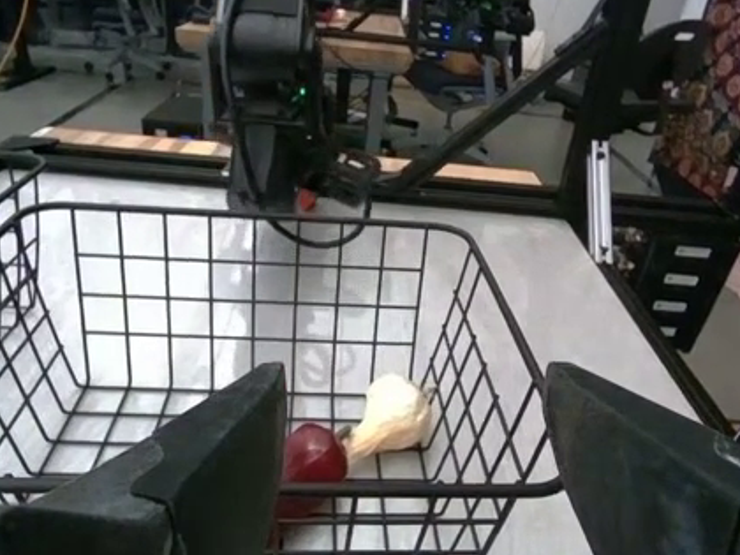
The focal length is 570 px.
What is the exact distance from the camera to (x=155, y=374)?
41.3 cm

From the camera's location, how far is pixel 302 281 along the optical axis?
54.6 cm

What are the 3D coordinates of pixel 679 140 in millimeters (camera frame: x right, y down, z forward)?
(1720, -764, 3197)

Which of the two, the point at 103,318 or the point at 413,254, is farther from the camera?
the point at 413,254

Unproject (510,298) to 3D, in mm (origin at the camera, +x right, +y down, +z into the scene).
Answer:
(137, 21, 561)

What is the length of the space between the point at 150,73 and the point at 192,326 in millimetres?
4219

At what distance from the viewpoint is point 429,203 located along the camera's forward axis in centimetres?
73.4

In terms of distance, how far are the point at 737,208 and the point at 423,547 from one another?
0.656 metres

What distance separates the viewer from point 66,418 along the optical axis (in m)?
0.366

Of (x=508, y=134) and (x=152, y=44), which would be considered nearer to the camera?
(x=508, y=134)

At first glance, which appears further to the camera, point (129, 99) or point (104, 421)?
point (129, 99)

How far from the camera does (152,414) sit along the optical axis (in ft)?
1.237

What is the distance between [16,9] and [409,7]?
2928 millimetres

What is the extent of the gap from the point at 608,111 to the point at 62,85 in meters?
3.983

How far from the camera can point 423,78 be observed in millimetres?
2778

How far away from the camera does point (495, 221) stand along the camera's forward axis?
72.3cm

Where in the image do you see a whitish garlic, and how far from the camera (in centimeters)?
[390,416], 35.8 centimeters

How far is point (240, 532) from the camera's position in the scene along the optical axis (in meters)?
0.077
